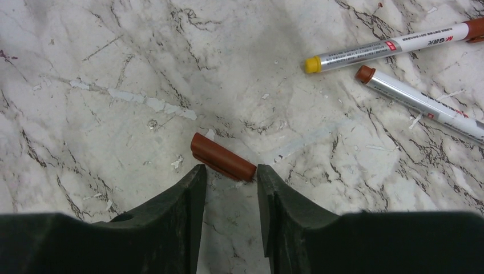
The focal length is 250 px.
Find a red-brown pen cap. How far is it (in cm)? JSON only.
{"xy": [212, 154], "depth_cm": 14.5}
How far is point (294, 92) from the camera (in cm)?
15.8
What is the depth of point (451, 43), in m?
0.16
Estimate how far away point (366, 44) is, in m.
0.16
